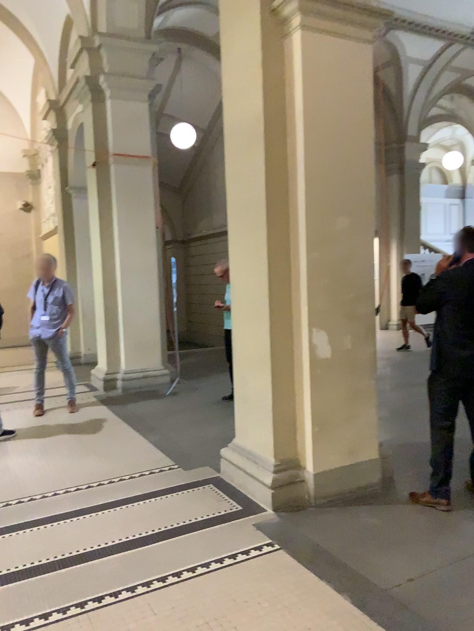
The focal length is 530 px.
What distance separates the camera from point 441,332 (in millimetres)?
3309

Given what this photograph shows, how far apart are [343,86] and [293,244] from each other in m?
1.06

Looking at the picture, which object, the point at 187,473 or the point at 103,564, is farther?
the point at 187,473

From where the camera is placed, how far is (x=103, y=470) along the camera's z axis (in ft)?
13.5

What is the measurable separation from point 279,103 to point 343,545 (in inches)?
105

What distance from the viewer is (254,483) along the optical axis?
142 inches

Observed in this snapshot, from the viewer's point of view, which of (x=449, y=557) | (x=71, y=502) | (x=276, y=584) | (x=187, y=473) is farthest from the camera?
(x=187, y=473)

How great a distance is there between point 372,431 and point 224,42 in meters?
2.91

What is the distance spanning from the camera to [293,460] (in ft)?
11.7

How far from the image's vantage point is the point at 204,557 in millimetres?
2799

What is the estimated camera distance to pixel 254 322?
11.7 feet

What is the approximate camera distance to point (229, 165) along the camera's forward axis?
3713 mm

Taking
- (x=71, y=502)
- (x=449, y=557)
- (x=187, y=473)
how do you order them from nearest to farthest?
(x=449, y=557), (x=71, y=502), (x=187, y=473)

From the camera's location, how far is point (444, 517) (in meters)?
3.22

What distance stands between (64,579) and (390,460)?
2.51 metres

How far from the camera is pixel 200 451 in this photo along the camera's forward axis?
4523 millimetres

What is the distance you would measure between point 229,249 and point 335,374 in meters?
1.17

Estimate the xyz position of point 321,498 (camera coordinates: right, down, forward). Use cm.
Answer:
(54, 121, 345)

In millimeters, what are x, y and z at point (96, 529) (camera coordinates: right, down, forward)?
(-853, 1305, 3168)

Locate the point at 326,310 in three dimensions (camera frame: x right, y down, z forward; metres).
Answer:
(0.57, -0.02, 3.43)

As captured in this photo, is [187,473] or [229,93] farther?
[187,473]

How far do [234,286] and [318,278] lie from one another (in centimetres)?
63

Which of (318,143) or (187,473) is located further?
(187,473)
